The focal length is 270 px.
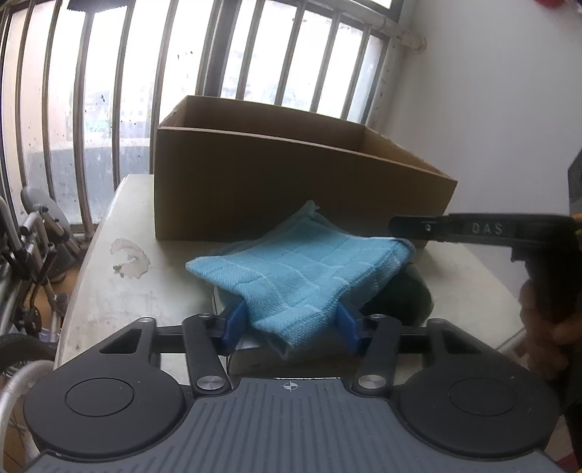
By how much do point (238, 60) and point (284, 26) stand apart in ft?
0.636

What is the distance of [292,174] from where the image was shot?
277mm

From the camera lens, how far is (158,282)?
228mm

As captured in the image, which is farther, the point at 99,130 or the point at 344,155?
the point at 99,130

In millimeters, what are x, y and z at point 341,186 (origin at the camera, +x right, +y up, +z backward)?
(52, 56, -295)

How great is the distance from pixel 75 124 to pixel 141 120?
24.4 cm

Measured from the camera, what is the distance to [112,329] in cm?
17.0

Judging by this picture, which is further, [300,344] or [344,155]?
[344,155]

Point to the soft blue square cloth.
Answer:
(302,269)

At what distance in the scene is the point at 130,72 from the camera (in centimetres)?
58.6

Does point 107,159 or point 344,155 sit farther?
point 107,159

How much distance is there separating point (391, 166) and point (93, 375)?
31.1 cm

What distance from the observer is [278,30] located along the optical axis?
677 mm

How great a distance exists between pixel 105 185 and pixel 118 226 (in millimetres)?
677

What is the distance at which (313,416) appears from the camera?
49 millimetres

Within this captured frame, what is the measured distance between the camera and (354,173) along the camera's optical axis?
286mm

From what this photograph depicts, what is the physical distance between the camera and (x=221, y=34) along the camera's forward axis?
2.037 ft

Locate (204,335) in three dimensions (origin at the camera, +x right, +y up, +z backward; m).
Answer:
(-0.031, -0.034, -0.085)
